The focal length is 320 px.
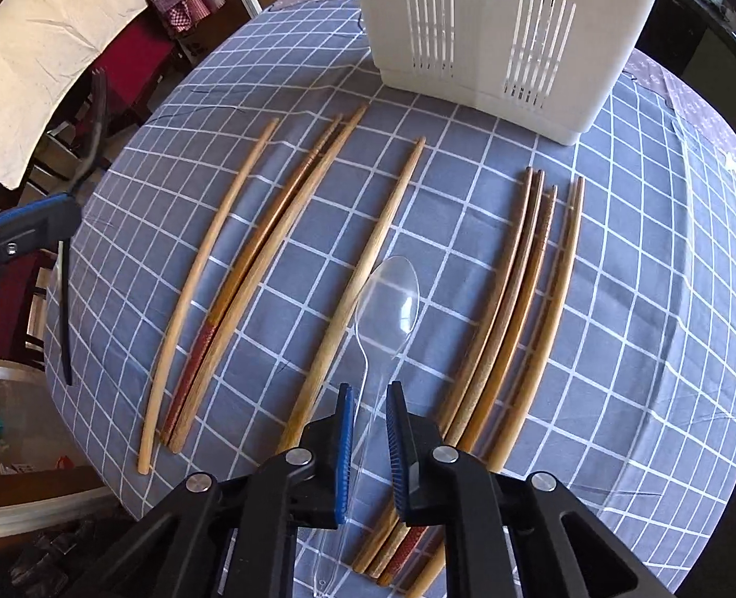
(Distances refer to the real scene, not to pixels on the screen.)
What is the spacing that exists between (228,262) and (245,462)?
0.422 feet

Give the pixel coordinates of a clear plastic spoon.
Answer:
[388,297]

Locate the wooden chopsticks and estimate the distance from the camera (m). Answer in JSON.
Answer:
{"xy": [263, 266], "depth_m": 0.190}

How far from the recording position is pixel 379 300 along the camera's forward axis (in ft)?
0.580

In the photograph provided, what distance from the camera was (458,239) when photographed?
0.178 metres

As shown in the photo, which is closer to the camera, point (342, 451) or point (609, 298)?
point (342, 451)

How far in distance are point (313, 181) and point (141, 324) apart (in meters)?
0.167

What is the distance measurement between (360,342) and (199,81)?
0.336 meters

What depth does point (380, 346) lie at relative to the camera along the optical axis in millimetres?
172

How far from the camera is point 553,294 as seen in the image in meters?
0.161

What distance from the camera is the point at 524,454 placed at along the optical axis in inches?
5.77

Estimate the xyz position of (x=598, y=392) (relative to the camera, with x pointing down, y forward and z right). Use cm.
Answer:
(5.2, 14.6, 13.5)

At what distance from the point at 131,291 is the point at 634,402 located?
37.1cm

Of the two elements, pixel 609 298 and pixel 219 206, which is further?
pixel 219 206

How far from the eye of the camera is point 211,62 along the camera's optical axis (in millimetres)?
268

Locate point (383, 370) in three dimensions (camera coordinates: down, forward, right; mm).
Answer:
(38, 169, 8)

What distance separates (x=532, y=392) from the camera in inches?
5.94

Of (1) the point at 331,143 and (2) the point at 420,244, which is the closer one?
(2) the point at 420,244

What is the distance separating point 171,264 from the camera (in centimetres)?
20.7
